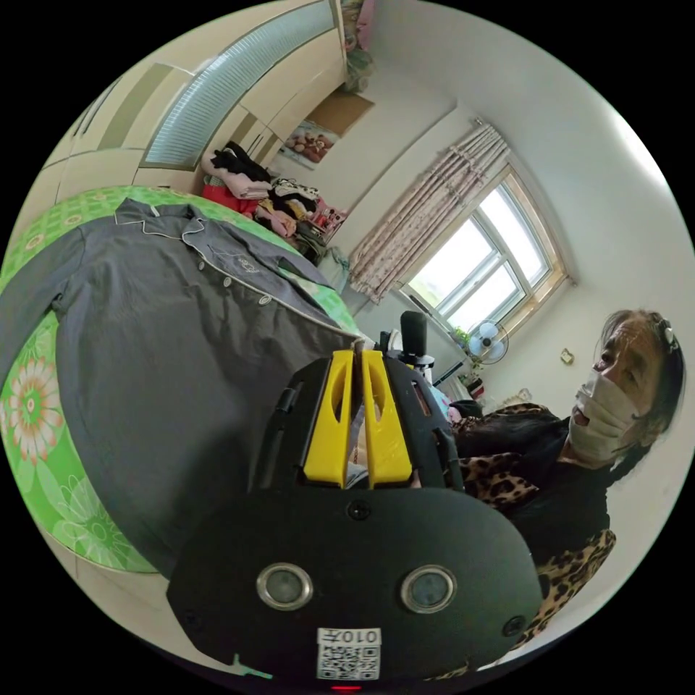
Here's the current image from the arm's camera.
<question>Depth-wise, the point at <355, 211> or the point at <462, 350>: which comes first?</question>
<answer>The point at <355, 211></answer>
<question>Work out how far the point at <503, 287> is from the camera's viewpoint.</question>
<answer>Around 220 cm</answer>
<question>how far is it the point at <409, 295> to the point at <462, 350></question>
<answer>Around 102 cm</answer>
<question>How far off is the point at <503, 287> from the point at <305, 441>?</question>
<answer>Around 313 cm</answer>
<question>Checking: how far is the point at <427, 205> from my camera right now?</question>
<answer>Around 152 cm</answer>
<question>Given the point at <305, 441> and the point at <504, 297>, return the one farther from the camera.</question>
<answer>The point at <504, 297></answer>
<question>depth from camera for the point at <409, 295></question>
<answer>Around 229 cm</answer>
